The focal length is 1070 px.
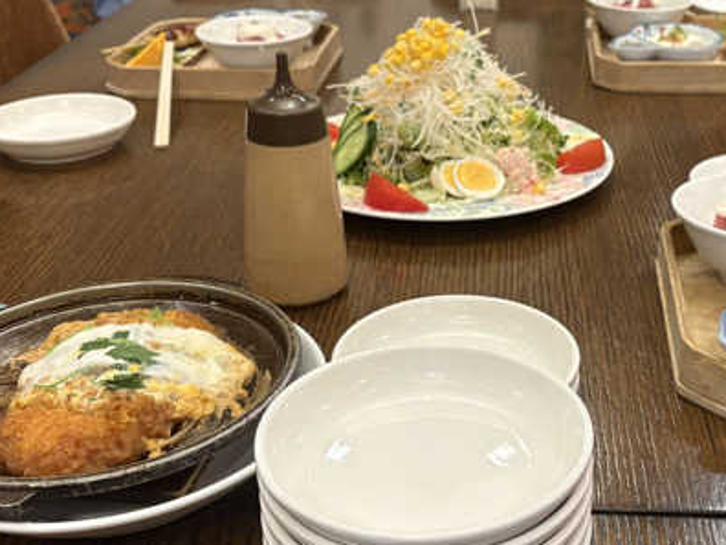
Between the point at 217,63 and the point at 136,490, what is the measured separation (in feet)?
3.22

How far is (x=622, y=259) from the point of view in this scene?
39.8 inches

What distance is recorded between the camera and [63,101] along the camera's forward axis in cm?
139

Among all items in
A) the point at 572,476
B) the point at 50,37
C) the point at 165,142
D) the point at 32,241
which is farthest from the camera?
the point at 50,37

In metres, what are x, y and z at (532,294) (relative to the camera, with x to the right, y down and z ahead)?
(0.15, 0.02, 0.96)

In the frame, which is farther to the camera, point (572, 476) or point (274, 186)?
point (274, 186)

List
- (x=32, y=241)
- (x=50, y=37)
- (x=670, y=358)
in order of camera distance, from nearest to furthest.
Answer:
(x=670, y=358) < (x=32, y=241) < (x=50, y=37)

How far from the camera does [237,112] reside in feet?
4.76

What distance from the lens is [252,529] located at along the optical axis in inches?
27.5

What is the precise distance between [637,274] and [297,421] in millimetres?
461

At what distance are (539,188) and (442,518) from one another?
0.60m

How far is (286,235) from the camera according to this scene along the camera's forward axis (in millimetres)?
915

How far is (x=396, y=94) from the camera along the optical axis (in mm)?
1177

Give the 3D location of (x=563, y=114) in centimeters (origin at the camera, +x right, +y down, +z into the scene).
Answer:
(26, -21, 139)

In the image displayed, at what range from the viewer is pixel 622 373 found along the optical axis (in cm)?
83

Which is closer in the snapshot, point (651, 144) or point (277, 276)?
point (277, 276)

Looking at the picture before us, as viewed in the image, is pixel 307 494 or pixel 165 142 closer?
pixel 307 494

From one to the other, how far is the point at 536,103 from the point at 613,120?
104 mm

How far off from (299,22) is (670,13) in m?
0.59

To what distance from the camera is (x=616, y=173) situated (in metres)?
1.21

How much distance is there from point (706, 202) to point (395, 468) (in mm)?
514

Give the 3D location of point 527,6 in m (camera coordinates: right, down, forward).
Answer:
(0.30, -0.49, 1.95)

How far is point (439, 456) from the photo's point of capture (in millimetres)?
627
